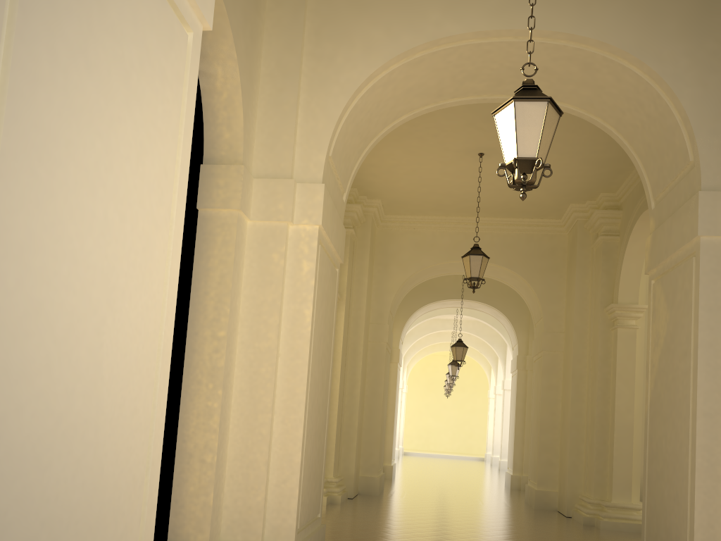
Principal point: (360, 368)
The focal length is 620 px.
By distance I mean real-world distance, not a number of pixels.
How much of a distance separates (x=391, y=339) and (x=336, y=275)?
8.37 metres

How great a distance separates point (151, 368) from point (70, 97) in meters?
1.15

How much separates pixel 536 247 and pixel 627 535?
6739 millimetres

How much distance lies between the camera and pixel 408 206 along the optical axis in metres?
13.9

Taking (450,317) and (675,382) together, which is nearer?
(675,382)

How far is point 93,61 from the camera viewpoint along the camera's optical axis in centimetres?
219

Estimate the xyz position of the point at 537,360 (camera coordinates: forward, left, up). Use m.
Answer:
(15.02, -4.31, 0.21)

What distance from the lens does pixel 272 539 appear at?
593cm

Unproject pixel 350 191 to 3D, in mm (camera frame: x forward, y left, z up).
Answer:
(13141, 203, 3770)

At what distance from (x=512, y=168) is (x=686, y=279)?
264 cm

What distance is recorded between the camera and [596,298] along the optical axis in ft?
41.7

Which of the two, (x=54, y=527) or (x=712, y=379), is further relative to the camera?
(x=712, y=379)

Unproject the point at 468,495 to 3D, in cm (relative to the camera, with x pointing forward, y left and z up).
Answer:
(1567, -275, -322)

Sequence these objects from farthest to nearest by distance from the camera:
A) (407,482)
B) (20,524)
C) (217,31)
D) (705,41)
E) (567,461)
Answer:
1. (407,482)
2. (567,461)
3. (705,41)
4. (217,31)
5. (20,524)

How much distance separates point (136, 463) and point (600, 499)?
11055 millimetres

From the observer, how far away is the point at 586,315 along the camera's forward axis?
13.1 meters

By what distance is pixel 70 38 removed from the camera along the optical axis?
6.73 ft

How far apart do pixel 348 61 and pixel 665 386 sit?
466 centimetres

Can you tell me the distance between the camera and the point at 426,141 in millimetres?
10735

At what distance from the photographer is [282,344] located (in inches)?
240

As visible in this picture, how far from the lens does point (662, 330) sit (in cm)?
656

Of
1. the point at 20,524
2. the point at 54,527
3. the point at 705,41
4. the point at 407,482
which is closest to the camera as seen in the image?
the point at 20,524

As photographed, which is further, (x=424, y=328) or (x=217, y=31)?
(x=424, y=328)
